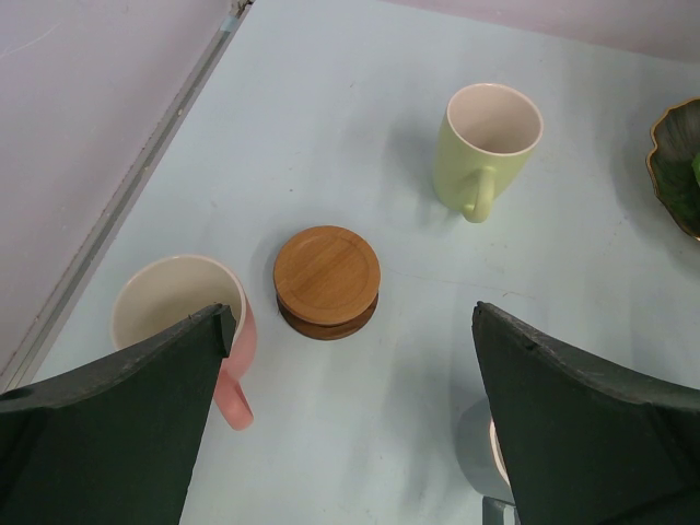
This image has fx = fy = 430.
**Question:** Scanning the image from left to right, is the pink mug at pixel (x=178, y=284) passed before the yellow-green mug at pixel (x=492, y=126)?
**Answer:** yes

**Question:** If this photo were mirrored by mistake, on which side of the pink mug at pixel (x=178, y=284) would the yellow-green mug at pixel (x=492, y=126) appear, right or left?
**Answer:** left

